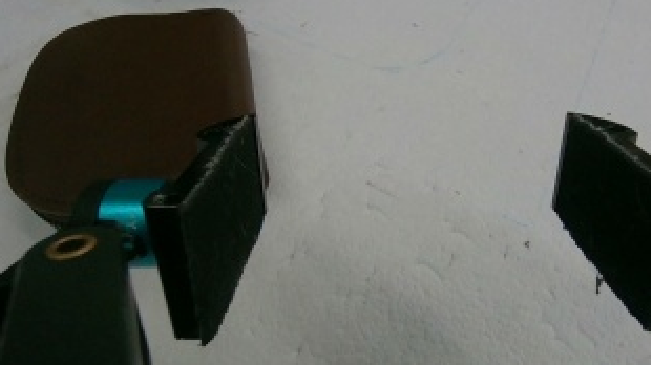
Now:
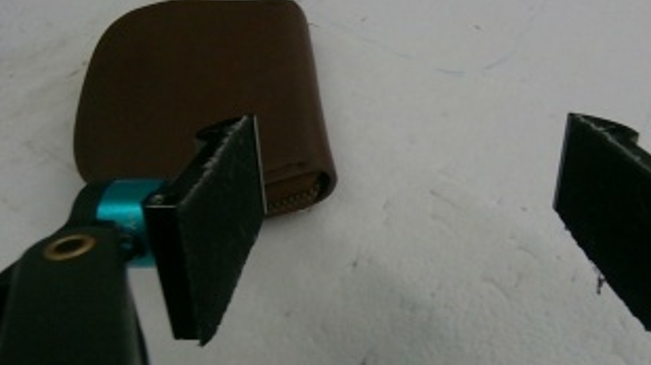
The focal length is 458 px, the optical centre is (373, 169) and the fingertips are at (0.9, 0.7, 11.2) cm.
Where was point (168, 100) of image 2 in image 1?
[102, 112]
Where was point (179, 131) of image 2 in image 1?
[114, 142]
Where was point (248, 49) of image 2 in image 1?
[183, 58]
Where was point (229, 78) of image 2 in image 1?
[164, 87]
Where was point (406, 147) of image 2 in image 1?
[343, 143]
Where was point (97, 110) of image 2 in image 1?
[30, 126]
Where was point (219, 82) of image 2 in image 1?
[153, 92]
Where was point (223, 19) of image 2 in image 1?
[158, 32]
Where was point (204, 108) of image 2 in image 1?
[140, 118]
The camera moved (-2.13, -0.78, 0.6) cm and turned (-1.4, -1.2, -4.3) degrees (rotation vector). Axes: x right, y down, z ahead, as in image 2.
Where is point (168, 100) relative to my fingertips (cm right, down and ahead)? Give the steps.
Same point in image 1: (102, 112)
Lens distortion: small
Without the rotation = (102, 112) rotated by (1.4, 1.2, 4.3) degrees = (119, 82)
Shift in x = 119 - 168 = -49 px
Pixels from centre = 119 - 373 = -254 px
Depth = (focal length * move right - pixels from centre * move ahead) / shift = (458 * (-2.13) - (-254) * 0.6) / (-49) = (-975.54 - (-152.4)) / (-49) = -823.14 / (-49) = 16.8 cm
Right of the camera = (x - centre x) * depth / focal length = (168 - 373) * 16.8 / 458 = -7.5 cm
Down from the camera = (y - centre y) * depth / focal length = (100 - 169) * 16.8 / 458 = -2.5 cm
Offset = (right, down, depth) - fingertips = (-7.5, -2.5, 16.8) - (0.9, 0.7, 11.2) = (-8.4, -3.2, 5.6) cm
Between the fingers? no
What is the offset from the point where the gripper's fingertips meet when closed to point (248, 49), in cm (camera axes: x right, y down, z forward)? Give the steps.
Same point in image 1: (183, 58)
Lens distortion: small
Without the rotation = (183, 58) rotated by (1.4, 1.2, 4.3) degrees = (202, 33)
Shift in x = 202 - 248 = -46 px
Pixels from centre = 202 - 373 = -171 px
Depth = (focal length * move right - pixels from centre * move ahead) / shift = (458 * (-2.13) - (-171) * 0.6) / (-46) = (-975.54 - (-102.6)) / (-46) = -872.94 / (-46) = 19.0 cm
Right of the camera = (x - centre x) * depth / focal length = (248 - 373) * 19.0 / 458 = -5.2 cm
Down from the camera = (y - centre y) * depth / focal length = (49 - 169) * 19.0 / 458 = -5.0 cm
Offset = (right, down, depth) - fingertips = (-5.2, -5.0, 19.0) - (0.9, 0.7, 11.2) = (-6.1, -5.7, 7.8) cm
Between the fingers? no
